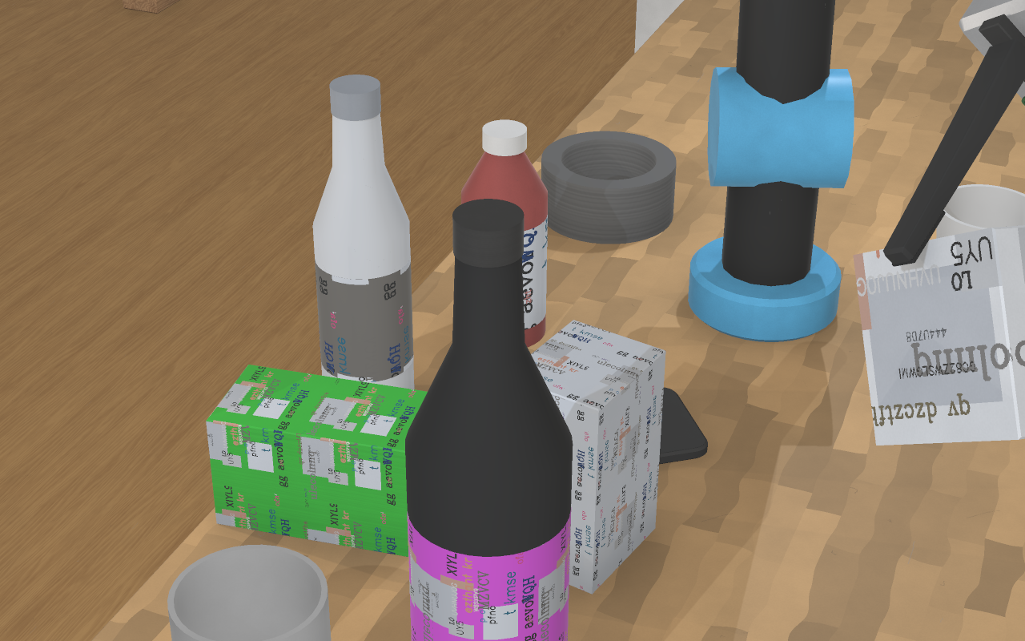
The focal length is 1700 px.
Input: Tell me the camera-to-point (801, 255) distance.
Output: 1199 millimeters.
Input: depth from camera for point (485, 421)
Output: 734 millimeters.
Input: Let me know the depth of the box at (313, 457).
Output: 974 millimeters.
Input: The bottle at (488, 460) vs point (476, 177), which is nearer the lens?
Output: The bottle at (488, 460).
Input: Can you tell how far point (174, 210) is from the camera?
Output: 3079 millimeters.
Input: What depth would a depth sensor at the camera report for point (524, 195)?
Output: 1140 millimeters.
